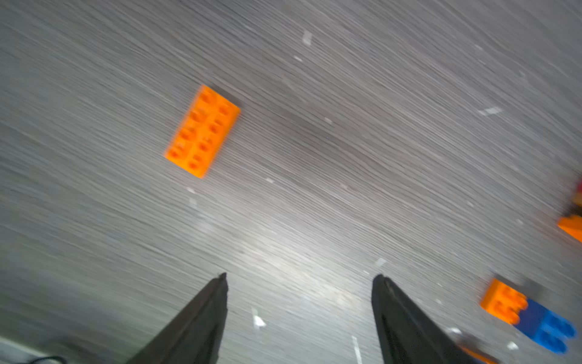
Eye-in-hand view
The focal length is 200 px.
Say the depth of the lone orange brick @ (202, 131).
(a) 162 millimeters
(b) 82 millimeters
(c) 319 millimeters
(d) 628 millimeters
a
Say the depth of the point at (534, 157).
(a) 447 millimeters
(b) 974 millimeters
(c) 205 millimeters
c
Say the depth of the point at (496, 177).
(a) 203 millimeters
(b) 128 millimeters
a
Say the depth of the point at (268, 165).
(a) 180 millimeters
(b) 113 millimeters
a
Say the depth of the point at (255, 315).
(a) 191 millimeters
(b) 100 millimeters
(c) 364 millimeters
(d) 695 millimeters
a
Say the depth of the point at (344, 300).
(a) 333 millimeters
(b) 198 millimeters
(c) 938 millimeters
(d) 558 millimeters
b
